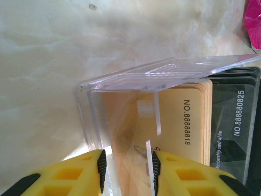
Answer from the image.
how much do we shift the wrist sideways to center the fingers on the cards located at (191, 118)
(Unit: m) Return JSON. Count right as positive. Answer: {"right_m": 0.03}
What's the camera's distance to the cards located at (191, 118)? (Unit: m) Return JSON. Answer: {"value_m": 0.08}
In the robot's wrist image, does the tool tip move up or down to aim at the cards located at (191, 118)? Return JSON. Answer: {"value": "up"}
